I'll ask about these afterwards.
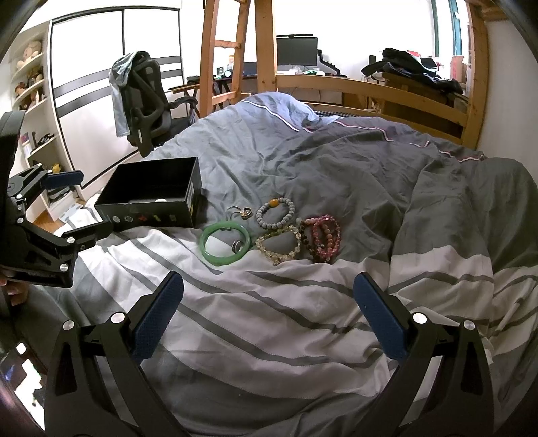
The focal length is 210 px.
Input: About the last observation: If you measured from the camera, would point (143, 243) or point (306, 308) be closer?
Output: Point (306, 308).
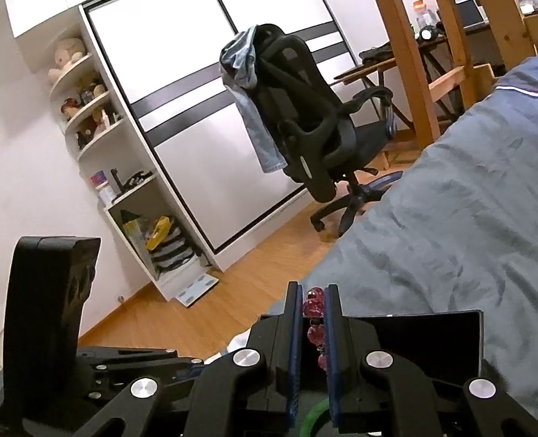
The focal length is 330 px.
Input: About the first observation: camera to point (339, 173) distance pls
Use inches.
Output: Around 15.4 in.
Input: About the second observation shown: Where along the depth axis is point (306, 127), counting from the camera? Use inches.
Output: Around 57.1 in.
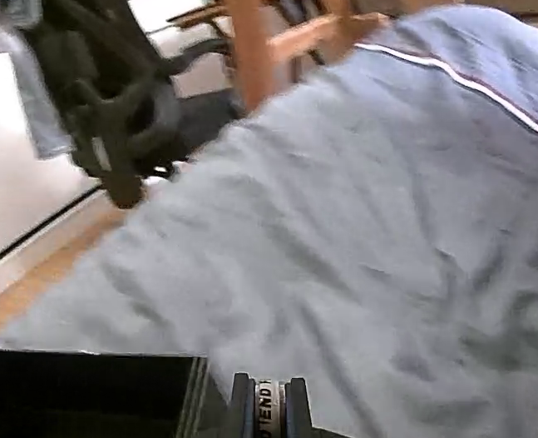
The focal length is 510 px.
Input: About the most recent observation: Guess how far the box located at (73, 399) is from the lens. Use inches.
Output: Around 10.2 in.
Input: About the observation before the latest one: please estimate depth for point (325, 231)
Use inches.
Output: Around 70.9 in.
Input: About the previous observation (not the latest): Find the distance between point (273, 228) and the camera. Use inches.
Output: Around 86.2 in.
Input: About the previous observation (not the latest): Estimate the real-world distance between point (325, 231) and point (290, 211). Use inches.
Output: Around 18.9 in.
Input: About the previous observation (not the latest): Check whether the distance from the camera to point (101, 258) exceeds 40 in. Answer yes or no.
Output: Yes.
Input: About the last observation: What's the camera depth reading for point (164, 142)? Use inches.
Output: Around 56.7 in.
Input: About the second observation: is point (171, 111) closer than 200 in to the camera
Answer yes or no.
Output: Yes.
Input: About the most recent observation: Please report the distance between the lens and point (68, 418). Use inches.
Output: Around 10.5 in.
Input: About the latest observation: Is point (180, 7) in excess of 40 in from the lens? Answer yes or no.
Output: Yes.
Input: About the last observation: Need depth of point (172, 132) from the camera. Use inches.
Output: Around 55.8 in.
